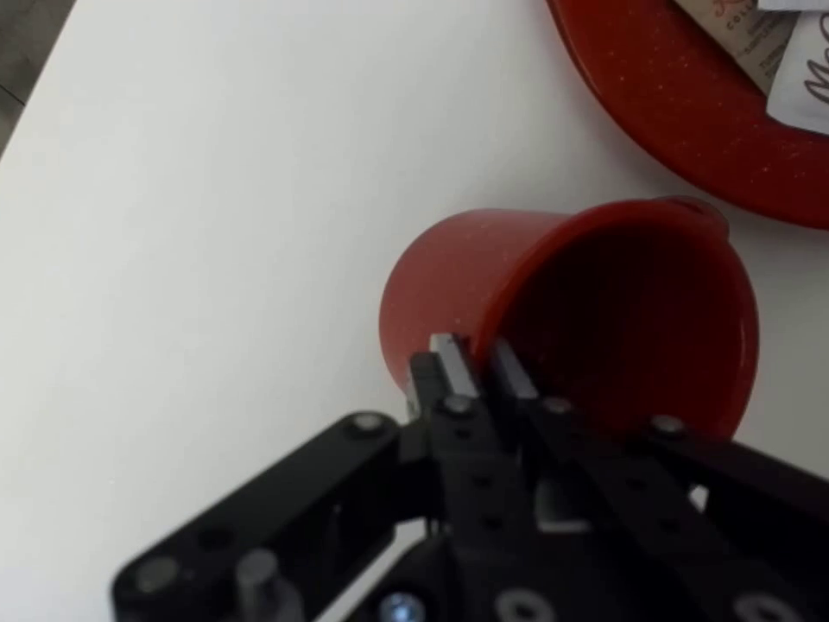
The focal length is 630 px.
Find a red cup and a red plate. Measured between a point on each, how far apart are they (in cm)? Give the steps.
Red cup: at (609, 286), depth ~ 22.9 cm
Red plate: at (812, 180), depth ~ 22.3 cm
Difference across the image ~ 7.9 cm
Depth difference = 22.9 - 22.3 = 0.6 cm
Total distance = sqrt(difference across the image**2 + depth difference**2) = sqrt(7.9**2 + 0.6**2) = 7.9 cm
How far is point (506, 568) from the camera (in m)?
0.078
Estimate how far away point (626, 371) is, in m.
0.223
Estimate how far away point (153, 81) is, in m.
0.274
